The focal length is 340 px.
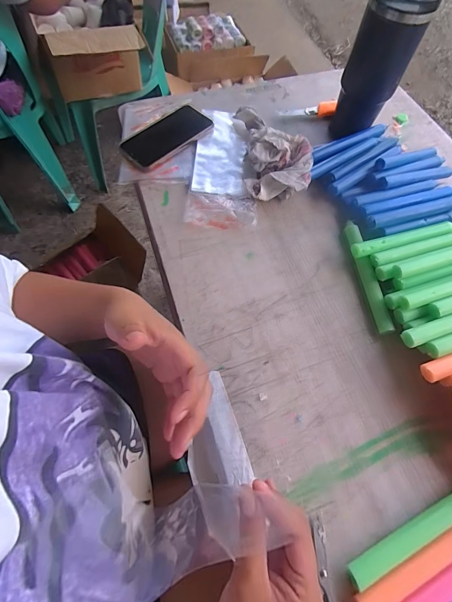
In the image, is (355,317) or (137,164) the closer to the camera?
(355,317)

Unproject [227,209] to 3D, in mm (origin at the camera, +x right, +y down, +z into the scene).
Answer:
(3, -137, 482)

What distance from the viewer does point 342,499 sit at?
0.370m

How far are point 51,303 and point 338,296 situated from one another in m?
0.346

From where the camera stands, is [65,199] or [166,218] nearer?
[166,218]

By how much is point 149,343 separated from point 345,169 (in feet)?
1.350

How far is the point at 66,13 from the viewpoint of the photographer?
3.220 ft

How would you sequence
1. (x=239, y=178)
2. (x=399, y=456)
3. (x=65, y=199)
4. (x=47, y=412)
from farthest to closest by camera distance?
(x=65, y=199) > (x=239, y=178) > (x=399, y=456) > (x=47, y=412)

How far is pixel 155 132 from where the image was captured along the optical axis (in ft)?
1.802

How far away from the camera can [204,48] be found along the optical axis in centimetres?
133.8

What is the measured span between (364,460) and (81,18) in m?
1.421

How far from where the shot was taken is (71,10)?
0.976m

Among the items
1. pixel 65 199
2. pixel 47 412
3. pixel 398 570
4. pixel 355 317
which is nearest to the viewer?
pixel 47 412

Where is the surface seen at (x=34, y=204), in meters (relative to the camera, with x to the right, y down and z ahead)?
(-0.778, -0.400, 1.347)

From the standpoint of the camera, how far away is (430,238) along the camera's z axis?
46.3 cm

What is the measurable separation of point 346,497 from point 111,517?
223 mm

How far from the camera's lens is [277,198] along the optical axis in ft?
1.663

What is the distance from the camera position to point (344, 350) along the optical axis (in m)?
0.428

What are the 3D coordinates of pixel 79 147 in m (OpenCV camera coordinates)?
(-0.687, -0.727, 1.505)

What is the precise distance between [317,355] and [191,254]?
208 millimetres

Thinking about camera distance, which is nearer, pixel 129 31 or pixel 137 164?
pixel 137 164

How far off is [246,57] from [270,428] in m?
1.523

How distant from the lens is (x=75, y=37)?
81.7 cm
